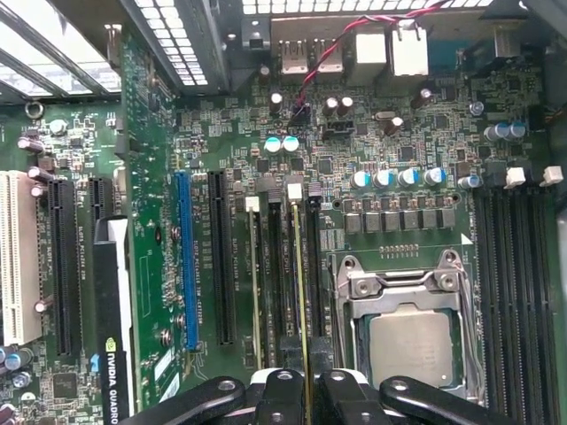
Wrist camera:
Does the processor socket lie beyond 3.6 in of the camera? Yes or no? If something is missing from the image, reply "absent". yes
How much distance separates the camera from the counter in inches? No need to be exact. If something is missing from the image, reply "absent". absent
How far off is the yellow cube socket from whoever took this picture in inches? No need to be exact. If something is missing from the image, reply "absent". absent
